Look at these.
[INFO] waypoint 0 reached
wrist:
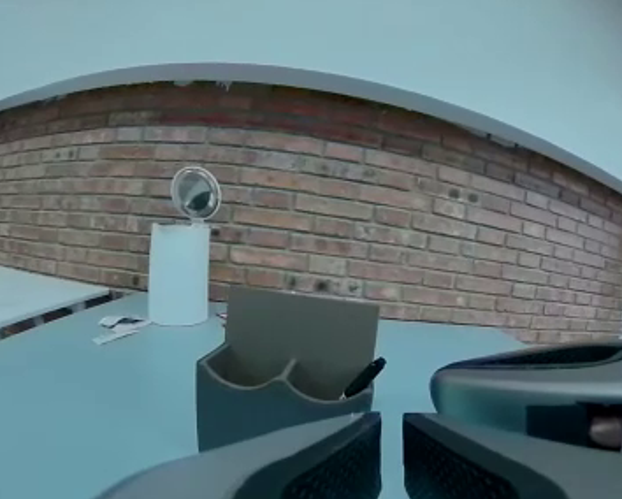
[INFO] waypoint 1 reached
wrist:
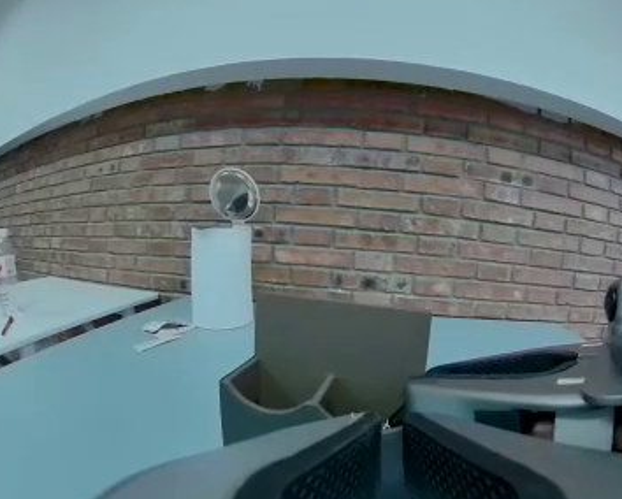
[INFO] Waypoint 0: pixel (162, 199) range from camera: 809 millimeters
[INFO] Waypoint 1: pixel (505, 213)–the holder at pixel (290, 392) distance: 720 millimeters
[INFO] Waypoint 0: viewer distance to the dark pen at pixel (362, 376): 192 millimeters
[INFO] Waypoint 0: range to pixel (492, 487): 42 millimeters
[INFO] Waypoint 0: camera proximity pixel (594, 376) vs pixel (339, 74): pixel (594, 376)
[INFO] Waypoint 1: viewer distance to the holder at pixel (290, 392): 218 millimeters
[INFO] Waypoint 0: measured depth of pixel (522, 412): 56 millimeters
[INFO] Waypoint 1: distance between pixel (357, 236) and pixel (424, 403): 631 millimeters
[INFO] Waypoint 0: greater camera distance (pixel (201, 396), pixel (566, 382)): pixel (201, 396)
